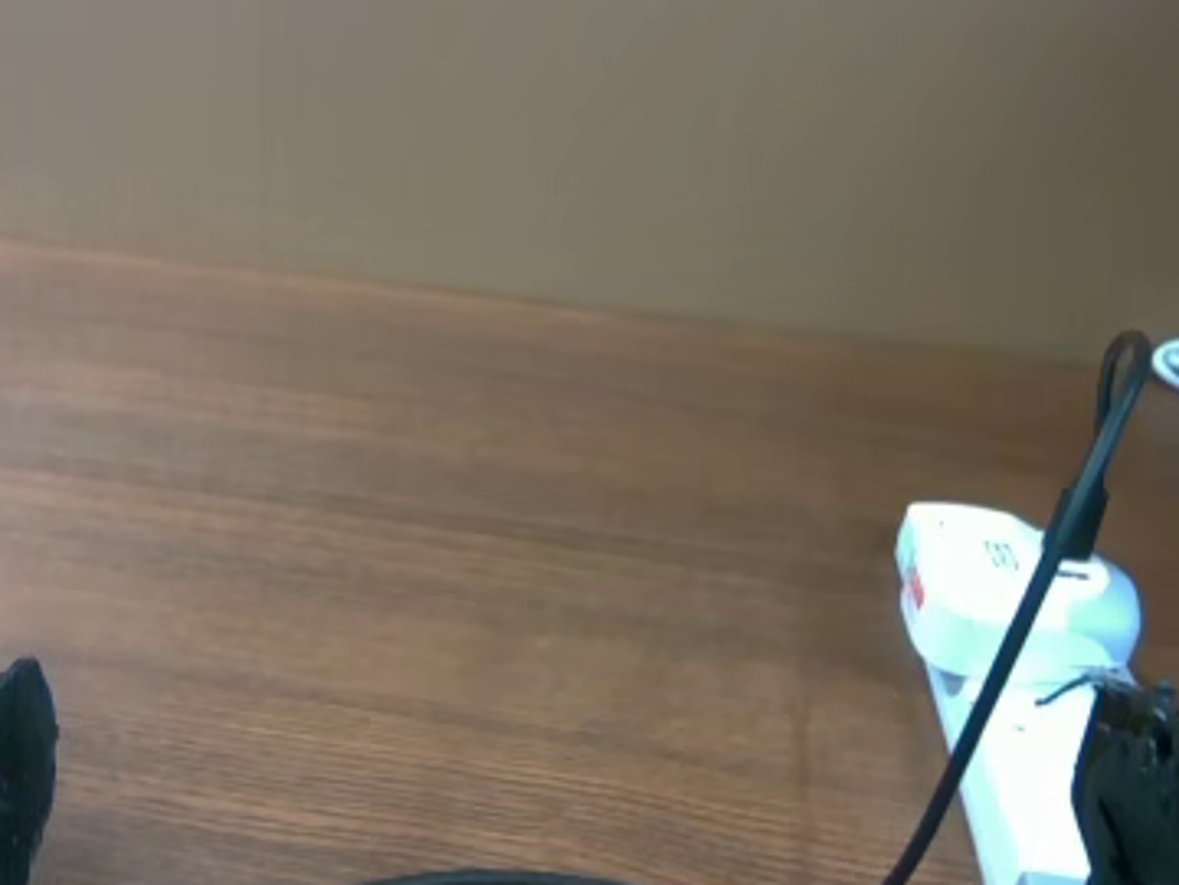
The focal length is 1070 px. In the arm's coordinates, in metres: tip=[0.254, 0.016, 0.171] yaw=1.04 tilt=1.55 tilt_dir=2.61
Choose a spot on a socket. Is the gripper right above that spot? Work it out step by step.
Socket: pixel (964, 568)
Going straight down, the gripper lands: below the picture
Offset right in the picture ≈ 0.148 m
Offset up in the picture ≈ 0.224 m
Picture right, in the arm's axes = (cos(yaw), sin(yaw)) = (cos(1.04), sin(1.04)) = (0.506, 0.862)
Picture up, in the arm's axes = (-sin(yaw), cos(yaw)) = (-0.862, 0.506)
Move = offset right × picture right + offset up × picture up = 0.148 × (0.506, 0.862) + 0.224 × (-0.862, 0.506) = (-0.118, 0.241) m
New position = tip + move = (0.254, 0.016) + (-0.118, 0.241) = (0.136, 0.257) m
Length of the move = √((-0.118)² + 0.241²) = 0.268 m
Lined up (within 0.02 m)? 0.268 ≥ 0.02, so no
